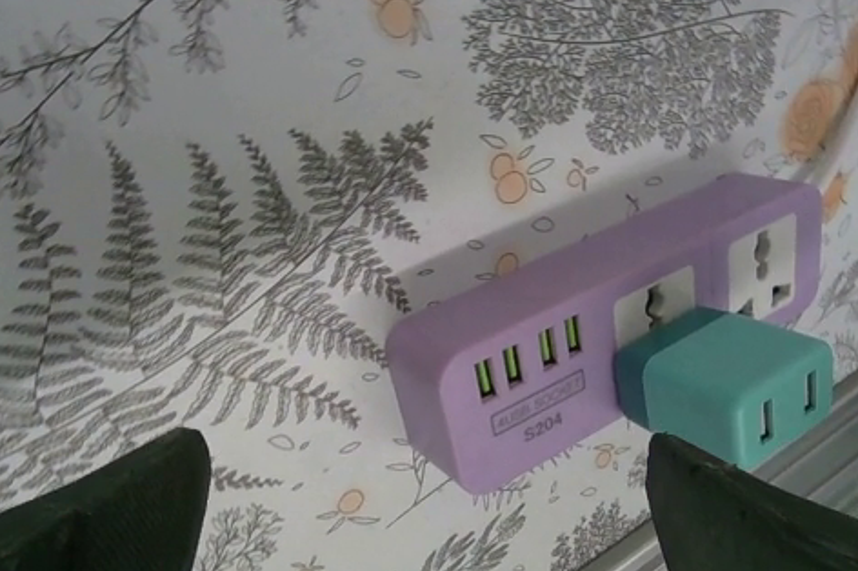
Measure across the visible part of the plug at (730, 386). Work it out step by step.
Actual size ≈ 5.9 cm
Opposite edges: (619, 349), (824, 418)
Apparent size = sqrt((824 - 619)^2 + (418 - 349)^2) = 216 px
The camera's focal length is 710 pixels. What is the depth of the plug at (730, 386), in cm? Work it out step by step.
Depth = focal length * actual size / apparent size = 710 * 5.9 / 216 = 19.4 cm
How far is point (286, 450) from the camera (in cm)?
20.7
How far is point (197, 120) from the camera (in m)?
0.167
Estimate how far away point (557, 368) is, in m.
0.207
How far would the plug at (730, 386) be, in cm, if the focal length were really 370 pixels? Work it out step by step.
Depth = focal length * actual size / apparent size = 370 * 5.9 / 216 = 10.1 cm
